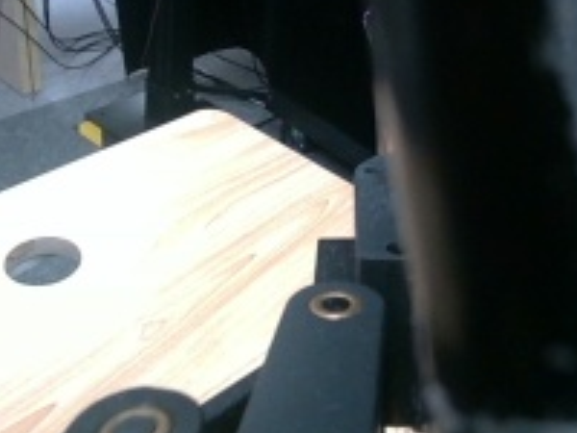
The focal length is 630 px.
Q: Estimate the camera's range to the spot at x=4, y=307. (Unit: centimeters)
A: approximately 43.2 cm
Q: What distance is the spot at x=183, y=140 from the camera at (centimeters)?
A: approximately 60.5 cm
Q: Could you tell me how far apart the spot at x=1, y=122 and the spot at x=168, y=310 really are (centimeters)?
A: approximately 136.5 cm
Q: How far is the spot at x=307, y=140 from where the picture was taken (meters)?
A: approximately 1.776 m
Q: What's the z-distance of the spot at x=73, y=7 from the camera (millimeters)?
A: approximately 1820 mm
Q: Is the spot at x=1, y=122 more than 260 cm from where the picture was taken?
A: no
